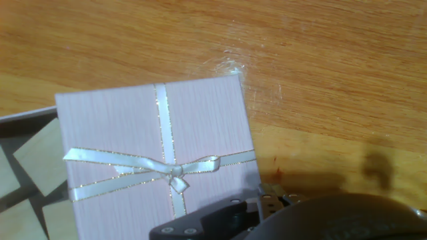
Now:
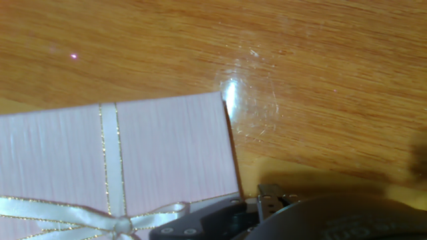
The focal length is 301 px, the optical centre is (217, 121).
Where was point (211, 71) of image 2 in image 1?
[227, 59]
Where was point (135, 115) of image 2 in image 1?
[178, 91]
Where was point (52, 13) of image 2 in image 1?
[94, 13]
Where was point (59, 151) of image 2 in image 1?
[128, 117]
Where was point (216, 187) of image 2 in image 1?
[238, 145]
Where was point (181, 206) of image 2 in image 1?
[215, 157]
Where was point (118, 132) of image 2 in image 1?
[168, 104]
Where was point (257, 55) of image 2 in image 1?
[263, 46]
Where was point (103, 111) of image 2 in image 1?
[157, 89]
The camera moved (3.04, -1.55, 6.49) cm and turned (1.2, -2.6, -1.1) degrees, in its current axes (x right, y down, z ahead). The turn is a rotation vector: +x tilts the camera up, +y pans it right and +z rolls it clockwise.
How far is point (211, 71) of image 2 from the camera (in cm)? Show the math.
Same point in image 1: (227, 59)
Lens distortion: small
With the camera's turn undone = (227, 59) rotated by (-1.2, 2.6, 1.1) degrees = (242, 66)
Shift in x = 242 - 211 = 31 px
Pixels from centre = 242 - 217 = 25 px
Depth = (focal length * move right - pixels from centre * move ahead) / shift = (301 * 3.04 - 25 * 6.49) / 31 = (915.04 - 162.25) / 31 = 752.79 / 31 = 24.3 cm
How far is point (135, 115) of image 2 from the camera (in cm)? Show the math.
Same point in image 1: (178, 91)
Lens distortion: small
With the camera's turn undone = (178, 91) rotated by (-1.2, 2.6, 1.1) degrees = (192, 97)
Shift in x = 192 - 135 = 57 px
Pixels from centre = 192 - 217 = -25 px
Depth = (focal length * move right - pixels from centre * move ahead) / shift = (301 * 3.04 - (-25) * 6.49) / 57 = (915.04 - (-162.25)) / 57 = 1077.29 / 57 = 18.9 cm
